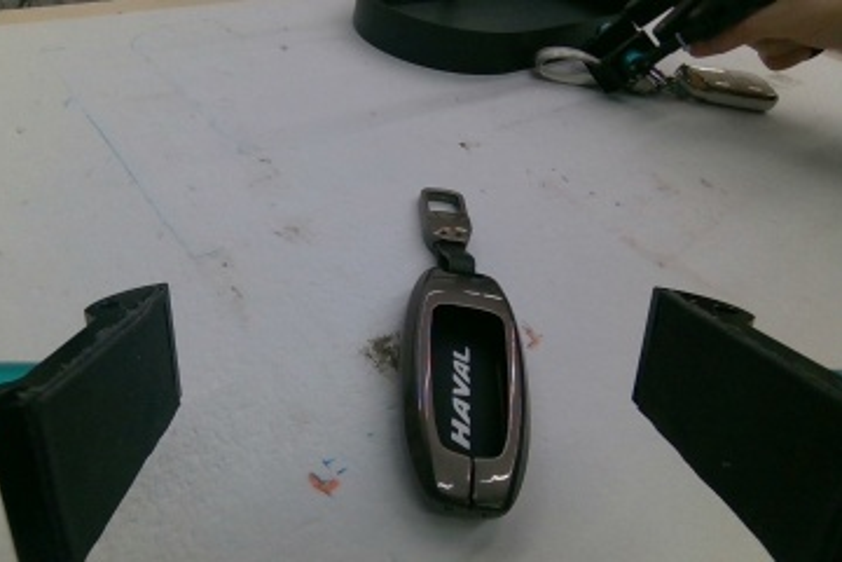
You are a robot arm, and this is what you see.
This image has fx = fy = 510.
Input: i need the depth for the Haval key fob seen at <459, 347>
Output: Depth: 17.8 cm.
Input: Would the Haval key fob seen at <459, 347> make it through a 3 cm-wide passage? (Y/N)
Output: N
